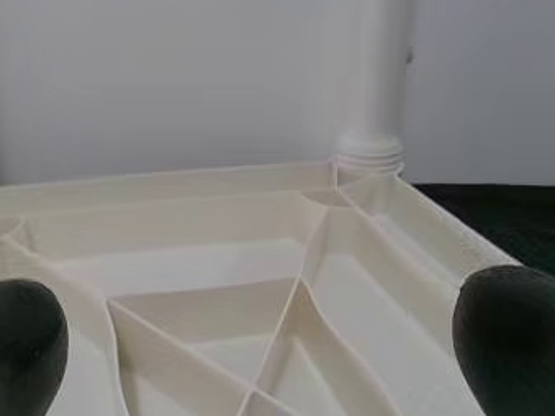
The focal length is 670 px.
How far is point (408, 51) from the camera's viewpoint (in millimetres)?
525

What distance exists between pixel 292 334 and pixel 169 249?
0.458 ft

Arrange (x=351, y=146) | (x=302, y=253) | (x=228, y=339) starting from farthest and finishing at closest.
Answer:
(x=351, y=146) → (x=302, y=253) → (x=228, y=339)

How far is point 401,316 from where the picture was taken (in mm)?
384

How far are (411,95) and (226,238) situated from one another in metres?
0.197

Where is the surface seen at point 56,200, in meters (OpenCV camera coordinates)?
(-0.153, -0.005, 0.444)

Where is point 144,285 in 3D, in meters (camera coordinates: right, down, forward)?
(-0.080, 0.047, 0.386)

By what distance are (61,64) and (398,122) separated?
27.0cm

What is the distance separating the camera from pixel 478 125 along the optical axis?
21.67 inches

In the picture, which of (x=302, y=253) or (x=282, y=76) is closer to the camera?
(x=302, y=253)

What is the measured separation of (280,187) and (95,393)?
0.246m

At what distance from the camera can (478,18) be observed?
521 mm

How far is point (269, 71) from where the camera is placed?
20.65 inches

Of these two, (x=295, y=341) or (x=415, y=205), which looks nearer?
(x=295, y=341)

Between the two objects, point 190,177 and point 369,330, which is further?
point 190,177

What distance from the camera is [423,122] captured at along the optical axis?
54.8 centimetres

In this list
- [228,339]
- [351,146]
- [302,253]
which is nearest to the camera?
[228,339]

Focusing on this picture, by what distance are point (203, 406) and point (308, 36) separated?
1.064 ft

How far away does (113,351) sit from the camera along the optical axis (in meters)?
0.296

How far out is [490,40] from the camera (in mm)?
528

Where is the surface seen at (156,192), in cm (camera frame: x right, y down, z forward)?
(-8.6, -1.0, 46.3)

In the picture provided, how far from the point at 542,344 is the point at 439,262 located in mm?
349

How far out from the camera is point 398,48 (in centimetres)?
51.6
